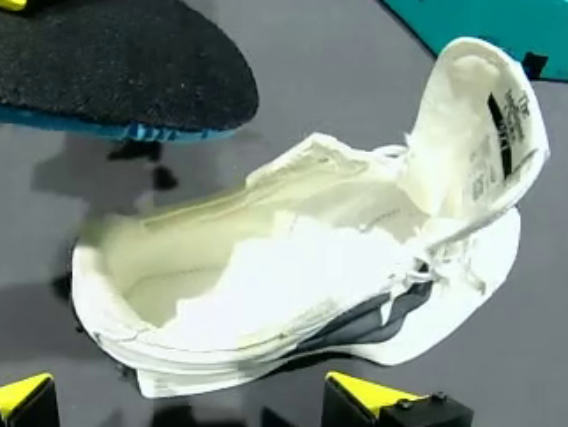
(1) Is point <429, 60> less than 40 in out from the lens?
Solution: yes
(2) What distance is point <468, 279> from the camera at in inches? Roughly is fine. Reply in plain English.
Solution: It's about 8 in away.
(3) Work out which of point <59, 159> and point <461, 256> is closer to the camera. Reply in plain English.
Solution: Closer: point <461, 256>
(4) How far is point <2, 224> from where the picture was taken in inches? Roughly is fine. Reply in plain English.
Solution: It's roughly 10 in from the lens.
(5) How big is the depth gap between point <177, 172> and point <440, 90> in inches? Roughly is fine. Reply in plain English.
Solution: Just about 5 in.
(6) Roughly how far is point <59, 159> from point <2, 224> in the actual scene in inches? Roughly is fine. Reply in plain English.
Solution: Estimated: 3 in.
